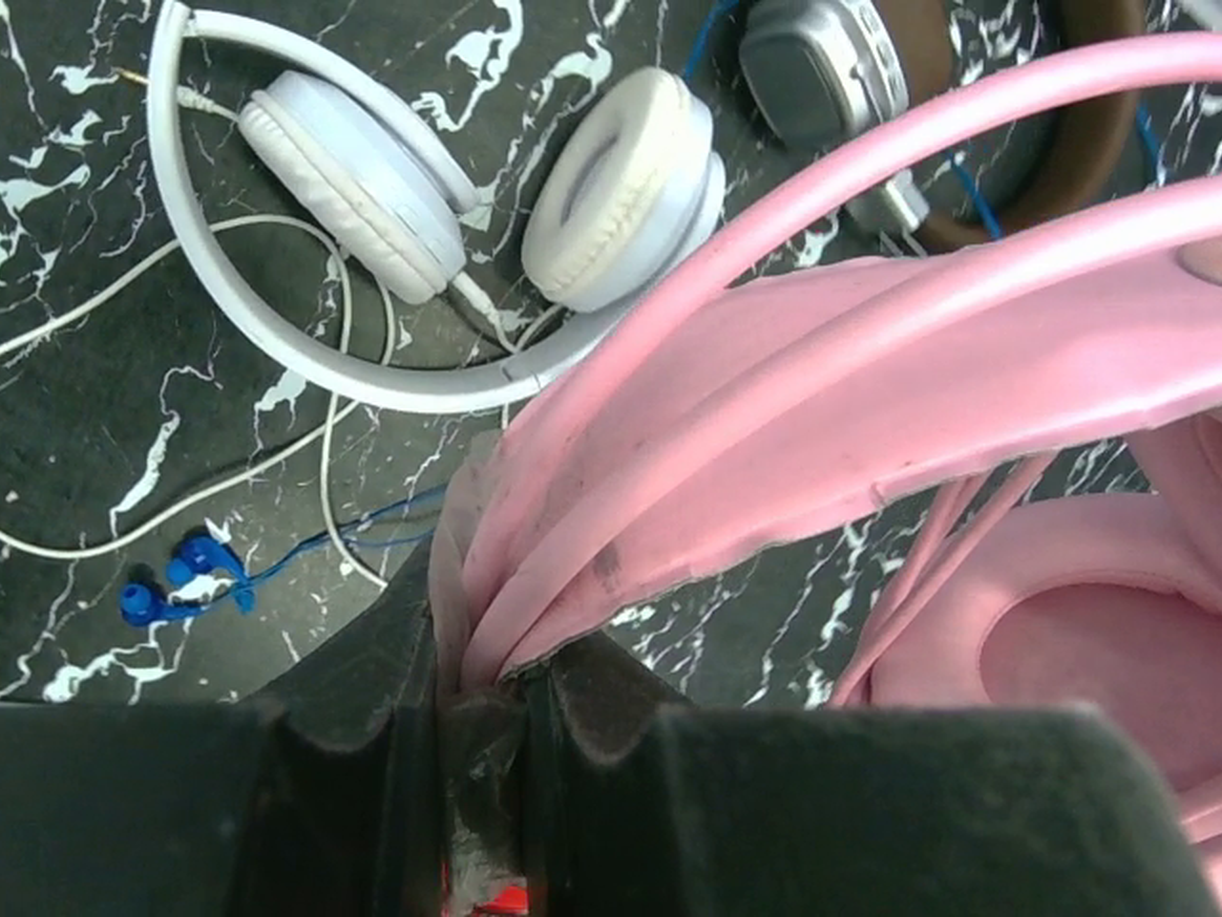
### If someone behind the camera can't find the white headphones, should I say check to the right or left of the padded ear cup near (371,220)? Answer in JSON.
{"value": "right"}

### If one person said the padded ear cup is left of the white headphones and another said the white headphones is left of the padded ear cup, which claim would be wrong, the first claim or the second claim? Answer in JSON.
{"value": "the second claim"}

